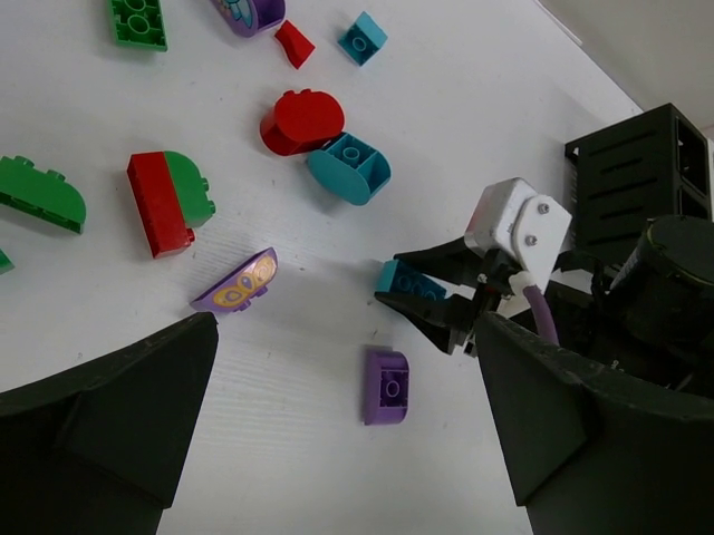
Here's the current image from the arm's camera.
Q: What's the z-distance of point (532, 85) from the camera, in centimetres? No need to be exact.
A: 58 centimetres
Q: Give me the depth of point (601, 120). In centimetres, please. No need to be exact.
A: 67 centimetres
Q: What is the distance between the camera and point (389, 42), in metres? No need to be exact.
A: 0.44 metres
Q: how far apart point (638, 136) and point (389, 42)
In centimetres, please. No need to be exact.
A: 32 centimetres
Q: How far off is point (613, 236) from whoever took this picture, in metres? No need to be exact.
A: 0.51 metres
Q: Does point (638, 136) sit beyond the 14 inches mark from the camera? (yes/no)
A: yes
